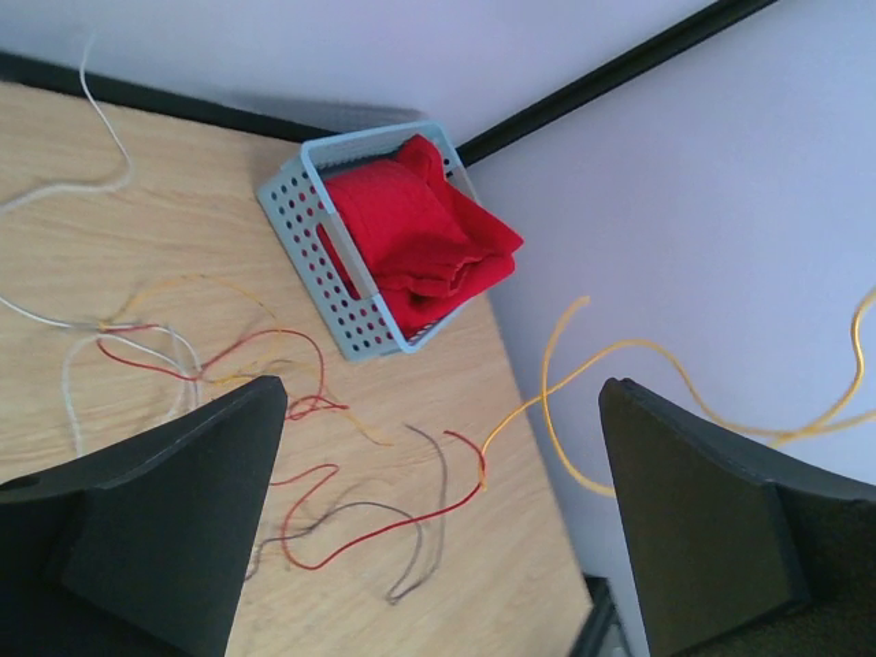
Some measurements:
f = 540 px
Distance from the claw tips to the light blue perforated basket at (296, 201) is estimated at 37.8 cm.
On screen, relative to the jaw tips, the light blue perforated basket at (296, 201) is higher.
